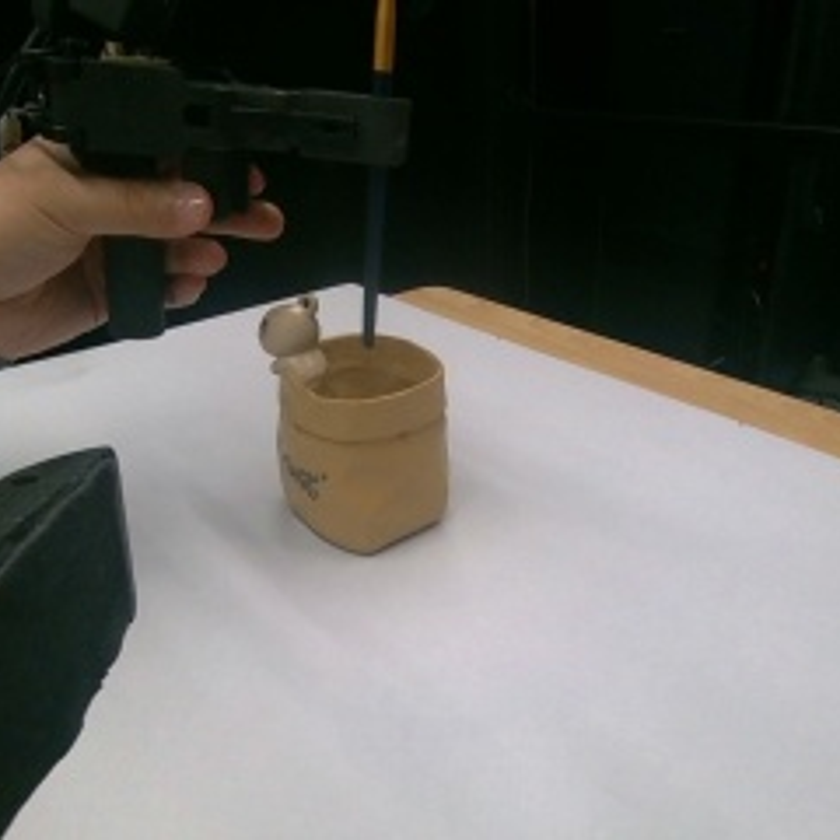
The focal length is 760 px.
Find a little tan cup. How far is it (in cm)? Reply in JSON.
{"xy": [365, 449], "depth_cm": 31.6}
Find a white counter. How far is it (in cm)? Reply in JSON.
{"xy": [666, 593], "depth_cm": 31.3}
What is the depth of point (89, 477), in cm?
7.9
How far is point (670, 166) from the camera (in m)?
1.458
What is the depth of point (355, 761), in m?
0.243
